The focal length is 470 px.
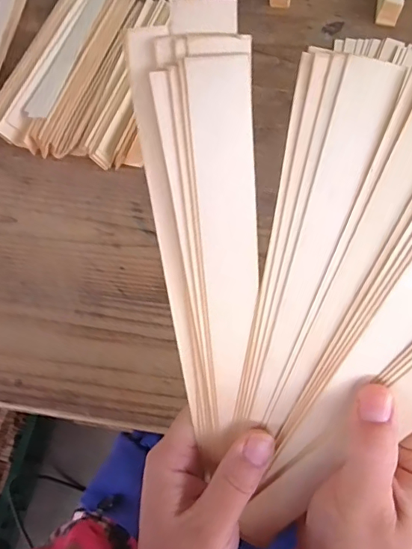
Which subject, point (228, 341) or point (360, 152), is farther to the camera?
point (228, 341)

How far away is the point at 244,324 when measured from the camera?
21.1 cm

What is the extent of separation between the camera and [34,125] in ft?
1.720

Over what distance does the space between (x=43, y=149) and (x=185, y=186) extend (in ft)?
1.288

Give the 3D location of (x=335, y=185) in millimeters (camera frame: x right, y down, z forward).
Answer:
(52, -36, 183)

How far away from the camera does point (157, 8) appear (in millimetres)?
590

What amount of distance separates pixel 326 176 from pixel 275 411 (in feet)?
0.374

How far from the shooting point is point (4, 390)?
1.417 feet

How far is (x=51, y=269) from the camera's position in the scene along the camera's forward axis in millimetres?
474

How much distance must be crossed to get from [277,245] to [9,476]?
2.542 ft

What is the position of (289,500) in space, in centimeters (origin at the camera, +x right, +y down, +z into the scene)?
(4.3, 11.6, 23.5)

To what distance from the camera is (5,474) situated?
0.806 meters

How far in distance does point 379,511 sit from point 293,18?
0.577 m

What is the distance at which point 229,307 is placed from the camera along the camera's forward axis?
0.679 ft

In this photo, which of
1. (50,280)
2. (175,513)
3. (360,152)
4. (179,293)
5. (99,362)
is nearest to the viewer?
(360,152)

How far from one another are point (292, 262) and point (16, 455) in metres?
0.772

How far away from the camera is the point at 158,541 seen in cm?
23.0

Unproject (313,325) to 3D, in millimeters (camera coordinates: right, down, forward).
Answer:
(48, 23, 205)

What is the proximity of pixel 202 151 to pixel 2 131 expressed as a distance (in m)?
0.434

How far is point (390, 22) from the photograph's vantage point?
0.553 meters

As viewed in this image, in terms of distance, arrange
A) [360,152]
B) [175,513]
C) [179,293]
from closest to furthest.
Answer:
[360,152] < [179,293] < [175,513]

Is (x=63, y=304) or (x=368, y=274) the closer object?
(x=368, y=274)

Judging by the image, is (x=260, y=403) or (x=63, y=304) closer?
(x=260, y=403)
